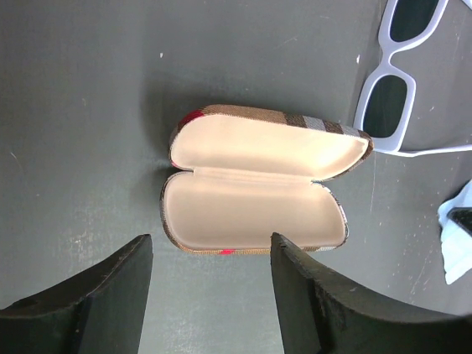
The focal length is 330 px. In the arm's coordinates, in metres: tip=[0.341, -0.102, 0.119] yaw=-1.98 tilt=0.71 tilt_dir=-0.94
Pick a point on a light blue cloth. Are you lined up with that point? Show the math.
Light blue cloth: at (456, 240)
Going straight down, the gripper lands at: (163, 200)
Gap right in the image ≈ 0.384 m
Gap up in the image ≈ -0.105 m
Image right, in the arm's axes = (cos(yaw), sin(yaw)) = (cos(-1.98), sin(-1.98)) = (-0.398, -0.917)
Image up, in the arm's axes = (-sin(yaw), cos(yaw)) = (0.917, -0.398)
Move = gap right × image right + gap up × image up = 0.384 × (-0.398, -0.917) + (-0.105) × (0.917, -0.398) = (-0.249, -0.310) m
New position = tip + move = (0.341, -0.102) + (-0.249, -0.310) = (0.092, -0.412) m
Distance to move = √((-0.249)² + (-0.310)²) = 0.398 m
Lined up (within 0.02 m)? 0.398 ≥ 0.02, so no
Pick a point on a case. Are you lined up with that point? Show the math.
Case: at (256, 164)
Going straight down, the gripper lands at: (163, 200)
Gap right in the image ≈ 0.081 m
Gap up in the image ≈ 0.015 m
Image right, in the arm's axes = (cos(yaw), sin(yaw)) = (cos(-1.98), sin(-1.98)) = (-0.398, -0.917)
Image up, in the arm's axes = (-sin(yaw), cos(yaw)) = (0.917, -0.398)
Move = gap right × image right + gap up × image up = 0.081 × (-0.398, -0.917) + 0.015 × (0.917, -0.398) = (-0.018, -0.080) m
New position = tip + move = (0.341, -0.102) + (-0.018, -0.080) = (0.323, -0.182) m
Distance to move = √((-0.018)² + (-0.080)²) = 0.082 m
Lined up (within 0.02 m)? 0.082 ≥ 0.02, so no
